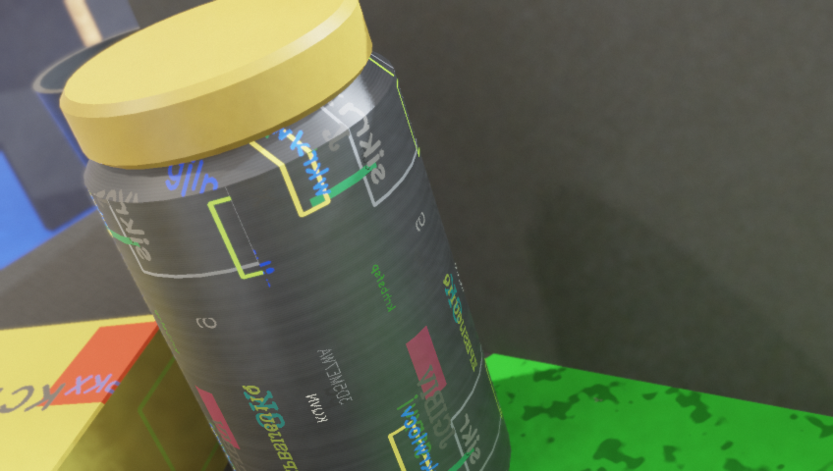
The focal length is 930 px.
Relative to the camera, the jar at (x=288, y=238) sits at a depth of 7.6 inches.
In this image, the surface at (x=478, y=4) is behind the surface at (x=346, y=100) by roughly 1.7 inches.
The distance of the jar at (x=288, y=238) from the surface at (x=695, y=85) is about 4.0 inches.
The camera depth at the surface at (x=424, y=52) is 10.1 inches.
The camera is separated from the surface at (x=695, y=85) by 8.6 inches.
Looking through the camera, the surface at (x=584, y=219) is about 10.2 inches away.
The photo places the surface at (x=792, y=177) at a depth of 8.6 inches.
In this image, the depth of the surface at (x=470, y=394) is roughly 9.4 inches.
